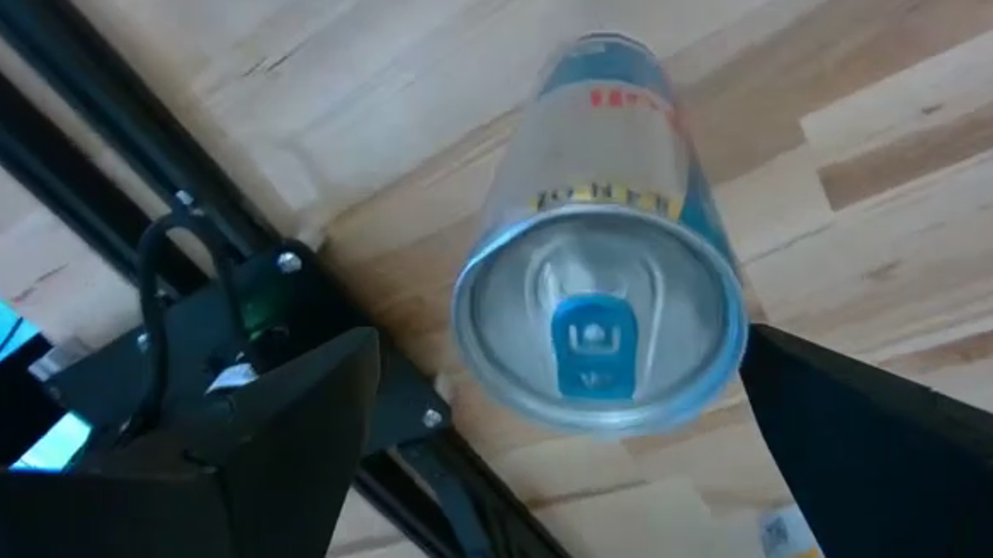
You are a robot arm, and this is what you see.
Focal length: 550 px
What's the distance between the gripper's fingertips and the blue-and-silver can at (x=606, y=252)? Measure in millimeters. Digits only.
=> 26
